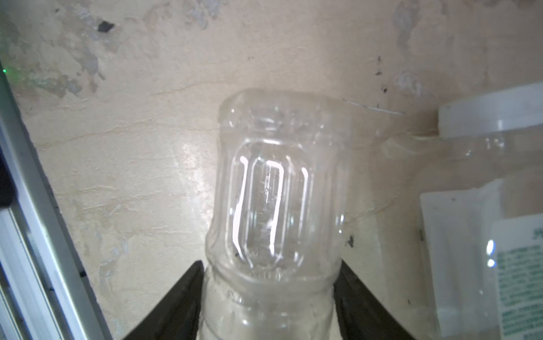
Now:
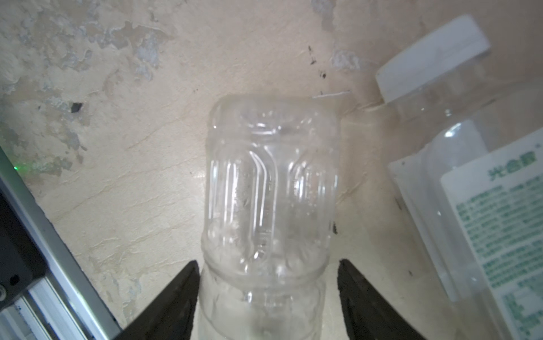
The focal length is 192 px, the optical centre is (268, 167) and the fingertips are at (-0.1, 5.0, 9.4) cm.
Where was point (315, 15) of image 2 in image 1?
[394, 28]
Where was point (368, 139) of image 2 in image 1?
[408, 166]
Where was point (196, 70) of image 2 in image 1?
[257, 37]
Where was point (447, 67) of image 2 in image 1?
[521, 123]
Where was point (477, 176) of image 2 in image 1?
[524, 231]
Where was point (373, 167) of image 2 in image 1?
[405, 193]
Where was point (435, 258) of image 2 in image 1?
[444, 294]
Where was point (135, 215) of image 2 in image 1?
[143, 169]
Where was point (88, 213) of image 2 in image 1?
[86, 150]
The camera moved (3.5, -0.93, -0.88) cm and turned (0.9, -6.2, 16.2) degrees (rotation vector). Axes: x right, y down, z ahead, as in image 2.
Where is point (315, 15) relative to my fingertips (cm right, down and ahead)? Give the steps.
Same point in image 1: (394, 28)
Lens distortion: small
With the camera's turn undone = (394, 28) rotated by (-0.9, 6.2, -16.2) degrees = (376, -11)
Shift in x = 376 - 315 = 61 px
Pixels from centre = 376 - 268 = 108 px
Depth = (focal length · move right - pixels from centre · move ahead) / shift = (192 · 3.5 - 108 · (-0.88)) / 61 = (672 - (-95.04)) / 61 = 767.04 / 61 = 12.6 cm
Right of the camera ≈ 3.1 cm
Down from the camera ≈ -9.4 cm
From the fingertips = (right, down, depth) - fingertips = (3.1, -9.4, 12.6) - (-0.1, 5.0, 9.4) = (3.2, -14.4, 3.2) cm
Would the fingertips close on that exact spot? no
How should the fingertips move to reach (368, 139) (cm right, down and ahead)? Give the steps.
Same point in image 1: (408, 166)
Lens distortion: small
With the camera's turn undone = (408, 166) rotated by (-0.9, 6.2, -16.2) degrees = (436, 123)
Shift in x = 436 - 368 = 68 px
Pixels from centre = 436 - 268 = 168 px
Depth = (focal length · move right - pixels from centre · move ahead) / shift = (192 · 3.5 - 168 · (-0.88)) / 68 = (672 - (-147.84)) / 68 = 819.84 / 68 = 12.1 cm
Right of the camera ≈ 6.3 cm
Down from the camera ≈ -1.6 cm
From the fingertips = (right, down, depth) - fingertips = (6.3, -1.6, 12.1) - (-0.1, 5.0, 9.4) = (6.4, -6.6, 2.7) cm
Would the fingertips close on that exact spot? no
